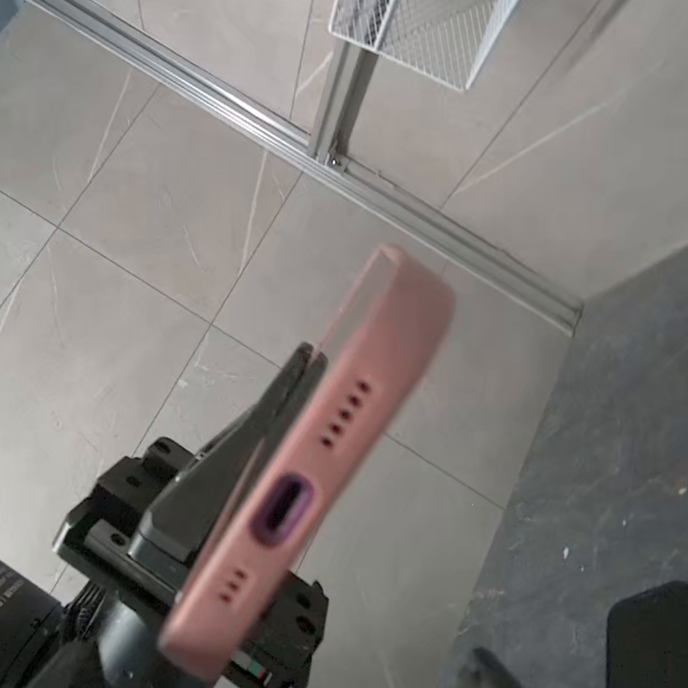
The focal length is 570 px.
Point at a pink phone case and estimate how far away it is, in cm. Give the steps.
Location: (252, 550)
Endpoints: (193, 675), (423, 267)
Apparent size = sqrt((423 - 193)^2 + (675 - 267)^2) = 468 px
True size ≈ 6.7 cm
Distance = focal length * true size / apparent size = 570 * 6.7 / 468 = 8.2 cm
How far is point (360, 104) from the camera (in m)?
0.748
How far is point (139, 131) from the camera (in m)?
0.859
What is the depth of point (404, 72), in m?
0.666
